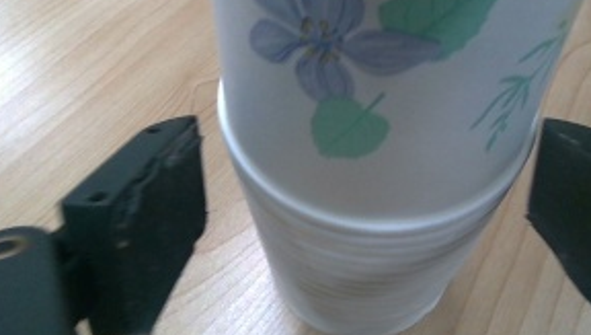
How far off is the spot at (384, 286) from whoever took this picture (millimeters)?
102 millimeters

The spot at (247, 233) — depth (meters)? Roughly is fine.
0.19 meters

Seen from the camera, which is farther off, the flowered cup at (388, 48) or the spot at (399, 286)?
the spot at (399, 286)

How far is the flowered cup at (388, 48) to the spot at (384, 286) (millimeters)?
70 millimeters

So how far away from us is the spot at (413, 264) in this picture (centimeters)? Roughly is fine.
9 centimeters

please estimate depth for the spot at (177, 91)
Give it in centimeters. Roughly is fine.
24 centimeters

